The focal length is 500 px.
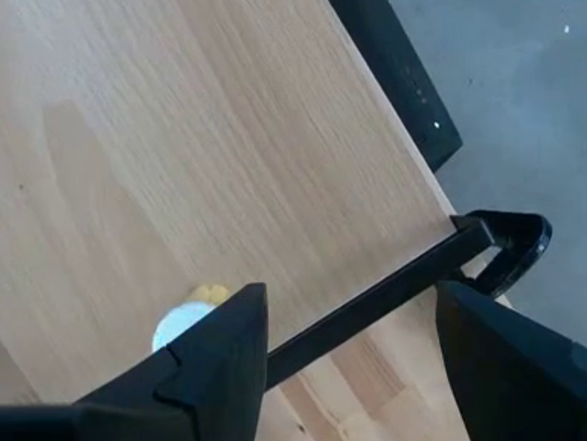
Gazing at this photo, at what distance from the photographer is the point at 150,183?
8.54 inches

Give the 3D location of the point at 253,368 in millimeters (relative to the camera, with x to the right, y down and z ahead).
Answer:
(-7, 26, 88)

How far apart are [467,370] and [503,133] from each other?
1269mm

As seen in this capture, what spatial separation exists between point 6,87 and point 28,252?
7.0cm

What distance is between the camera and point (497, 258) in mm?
359

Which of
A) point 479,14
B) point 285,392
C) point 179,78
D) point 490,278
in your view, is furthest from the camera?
point 479,14

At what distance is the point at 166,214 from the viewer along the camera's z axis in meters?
0.22

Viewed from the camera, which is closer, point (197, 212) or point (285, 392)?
point (197, 212)

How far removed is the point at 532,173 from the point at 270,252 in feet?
3.94

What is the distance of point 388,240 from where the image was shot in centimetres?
22.6

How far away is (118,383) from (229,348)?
1.6cm

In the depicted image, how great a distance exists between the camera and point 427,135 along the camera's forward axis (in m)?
0.72

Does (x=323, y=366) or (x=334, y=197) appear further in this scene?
(x=323, y=366)

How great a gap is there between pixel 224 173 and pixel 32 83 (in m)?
0.09

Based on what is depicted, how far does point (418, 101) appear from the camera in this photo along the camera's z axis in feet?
2.37

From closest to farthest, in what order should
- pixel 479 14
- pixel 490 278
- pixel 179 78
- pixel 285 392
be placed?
pixel 179 78
pixel 490 278
pixel 285 392
pixel 479 14

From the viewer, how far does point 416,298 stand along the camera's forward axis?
38.4cm

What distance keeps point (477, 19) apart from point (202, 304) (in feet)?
4.09

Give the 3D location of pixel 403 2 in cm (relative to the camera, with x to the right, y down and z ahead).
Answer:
(26.9, -53.3, 118.8)

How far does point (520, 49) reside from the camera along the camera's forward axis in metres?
1.22

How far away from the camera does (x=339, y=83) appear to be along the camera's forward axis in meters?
0.22

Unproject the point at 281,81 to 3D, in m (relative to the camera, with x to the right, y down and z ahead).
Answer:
(-0.005, -0.062, 0.220)

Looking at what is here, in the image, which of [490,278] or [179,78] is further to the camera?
[490,278]
